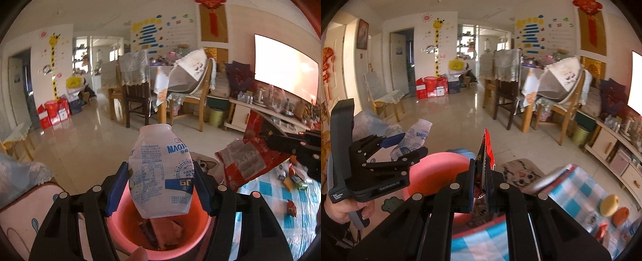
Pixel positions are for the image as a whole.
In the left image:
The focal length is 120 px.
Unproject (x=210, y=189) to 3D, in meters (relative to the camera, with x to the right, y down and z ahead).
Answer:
(0.035, 0.039, 0.075)

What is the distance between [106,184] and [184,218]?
37.4 centimetres

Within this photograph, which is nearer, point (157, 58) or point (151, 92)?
point (151, 92)

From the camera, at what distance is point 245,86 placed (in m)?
1.203

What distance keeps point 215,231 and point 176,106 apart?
5.432 ft

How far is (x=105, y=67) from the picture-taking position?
138.3cm

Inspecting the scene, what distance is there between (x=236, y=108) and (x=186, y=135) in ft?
2.338

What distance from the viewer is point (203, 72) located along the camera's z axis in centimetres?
115.8

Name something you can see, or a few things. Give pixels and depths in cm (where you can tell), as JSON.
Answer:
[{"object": "screen", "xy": [285, 78]}, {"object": "pink bin", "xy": [124, 231]}, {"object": "white milk pouch", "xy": [160, 177], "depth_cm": 9.6}]

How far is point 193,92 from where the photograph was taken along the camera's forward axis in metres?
1.331

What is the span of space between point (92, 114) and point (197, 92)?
6.257ft

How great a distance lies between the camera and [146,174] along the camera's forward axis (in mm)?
99

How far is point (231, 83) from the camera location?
50.64 inches

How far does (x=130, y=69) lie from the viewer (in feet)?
3.601

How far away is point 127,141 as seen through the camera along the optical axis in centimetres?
134.0

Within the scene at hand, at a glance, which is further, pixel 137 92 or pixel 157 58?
pixel 157 58

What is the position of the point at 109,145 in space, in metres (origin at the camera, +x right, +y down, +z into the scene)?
(-0.576, 0.138, 1.282)

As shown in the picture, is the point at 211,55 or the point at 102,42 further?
the point at 102,42
